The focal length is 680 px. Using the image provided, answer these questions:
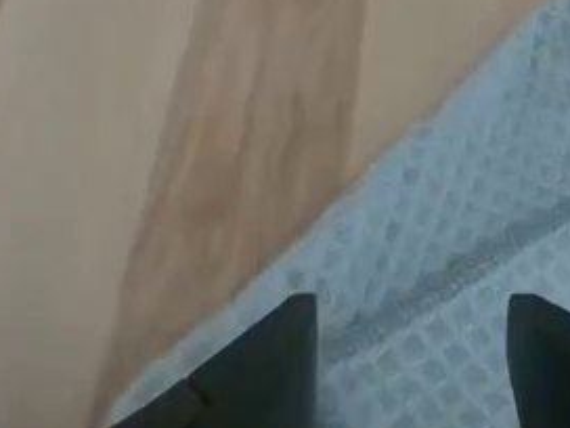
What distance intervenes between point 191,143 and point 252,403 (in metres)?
0.107

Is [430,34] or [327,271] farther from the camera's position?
[430,34]

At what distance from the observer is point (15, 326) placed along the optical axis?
14.2cm

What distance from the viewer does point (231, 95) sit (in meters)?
0.175

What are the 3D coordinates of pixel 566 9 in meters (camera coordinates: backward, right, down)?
(-0.198, 0.085, -0.062)

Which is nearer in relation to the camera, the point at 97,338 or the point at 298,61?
the point at 97,338

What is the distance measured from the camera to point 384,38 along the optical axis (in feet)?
0.644

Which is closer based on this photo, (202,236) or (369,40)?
(202,236)

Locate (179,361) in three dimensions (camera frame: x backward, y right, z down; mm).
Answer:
(-147, -22, 31)

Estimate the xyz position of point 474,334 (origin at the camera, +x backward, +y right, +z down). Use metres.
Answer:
(-0.161, 0.046, 0.029)

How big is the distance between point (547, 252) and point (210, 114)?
0.095 metres

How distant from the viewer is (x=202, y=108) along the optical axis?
172mm

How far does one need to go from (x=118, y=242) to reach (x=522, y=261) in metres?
0.101

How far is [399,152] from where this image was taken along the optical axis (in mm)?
179

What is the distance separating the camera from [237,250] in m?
0.160

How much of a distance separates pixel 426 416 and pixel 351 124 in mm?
77

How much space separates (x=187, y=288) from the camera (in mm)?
154

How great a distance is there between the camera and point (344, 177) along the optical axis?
0.175 meters

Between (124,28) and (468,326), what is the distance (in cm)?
11.3

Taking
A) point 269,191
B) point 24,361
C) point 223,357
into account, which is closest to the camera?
point 223,357

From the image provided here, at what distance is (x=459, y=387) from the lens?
6.10 inches

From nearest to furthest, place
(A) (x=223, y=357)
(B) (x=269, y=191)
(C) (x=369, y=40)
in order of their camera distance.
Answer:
(A) (x=223, y=357) → (B) (x=269, y=191) → (C) (x=369, y=40)

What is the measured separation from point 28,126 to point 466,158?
109 millimetres
